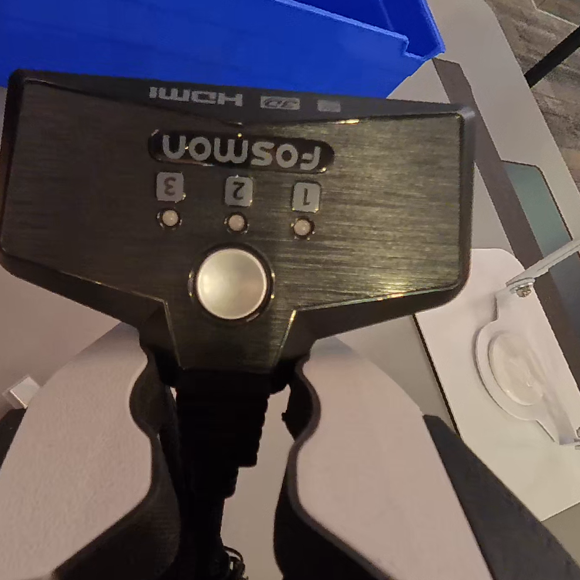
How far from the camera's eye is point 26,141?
92mm

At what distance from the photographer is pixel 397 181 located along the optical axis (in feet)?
0.335

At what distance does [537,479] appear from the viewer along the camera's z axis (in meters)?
0.377

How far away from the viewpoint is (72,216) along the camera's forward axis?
0.304 ft

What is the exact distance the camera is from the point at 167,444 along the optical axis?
108mm

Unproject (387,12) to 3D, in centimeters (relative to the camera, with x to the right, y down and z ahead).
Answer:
(6.3, -19.3, 39.1)

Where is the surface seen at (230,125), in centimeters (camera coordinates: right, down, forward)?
(-1.3, -3.1, 9.7)

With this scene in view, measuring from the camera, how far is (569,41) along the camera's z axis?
172.6cm

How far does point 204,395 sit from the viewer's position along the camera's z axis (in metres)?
0.103

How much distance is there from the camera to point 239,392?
0.103 m

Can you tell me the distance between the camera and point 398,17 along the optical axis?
384mm
